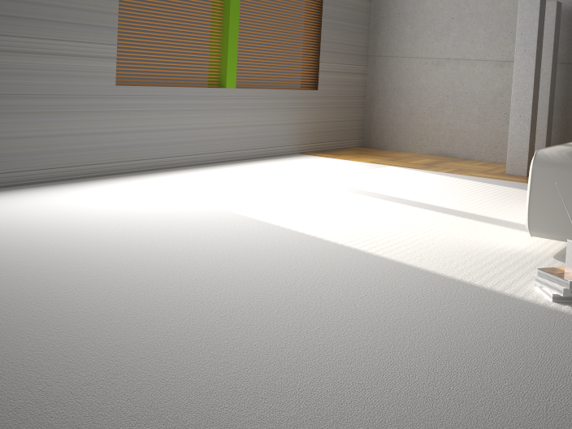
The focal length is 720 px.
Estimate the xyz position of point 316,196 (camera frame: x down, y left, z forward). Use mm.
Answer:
(-127, -210, 4951)

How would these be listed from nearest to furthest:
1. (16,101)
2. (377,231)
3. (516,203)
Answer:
(377,231) < (16,101) < (516,203)

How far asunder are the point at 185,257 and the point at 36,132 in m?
2.10

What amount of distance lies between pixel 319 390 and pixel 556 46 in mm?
5922

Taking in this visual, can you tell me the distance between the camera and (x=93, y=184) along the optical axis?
4990mm

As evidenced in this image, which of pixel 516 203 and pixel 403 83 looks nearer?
pixel 516 203

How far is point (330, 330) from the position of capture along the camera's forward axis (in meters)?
2.42

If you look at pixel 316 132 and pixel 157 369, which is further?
pixel 316 132

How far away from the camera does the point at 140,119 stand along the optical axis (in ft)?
18.2

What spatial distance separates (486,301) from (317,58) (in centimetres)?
547

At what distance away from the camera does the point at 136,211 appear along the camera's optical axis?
4153 mm

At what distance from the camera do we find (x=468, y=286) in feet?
9.80

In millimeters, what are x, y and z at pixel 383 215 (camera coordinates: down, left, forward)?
(7, -597, 4386)

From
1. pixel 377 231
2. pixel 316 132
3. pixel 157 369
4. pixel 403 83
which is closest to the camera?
pixel 157 369

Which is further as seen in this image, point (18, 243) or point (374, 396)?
point (18, 243)

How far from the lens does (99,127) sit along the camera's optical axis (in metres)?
5.22

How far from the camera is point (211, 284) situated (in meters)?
2.86

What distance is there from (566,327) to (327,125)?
5466 mm

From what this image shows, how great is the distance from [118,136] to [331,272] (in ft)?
9.25

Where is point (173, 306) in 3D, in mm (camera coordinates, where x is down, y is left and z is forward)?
(315, 389, 2587)

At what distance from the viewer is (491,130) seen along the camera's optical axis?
25.0 ft

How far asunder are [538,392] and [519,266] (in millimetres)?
1391

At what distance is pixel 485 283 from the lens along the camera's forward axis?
3.03m
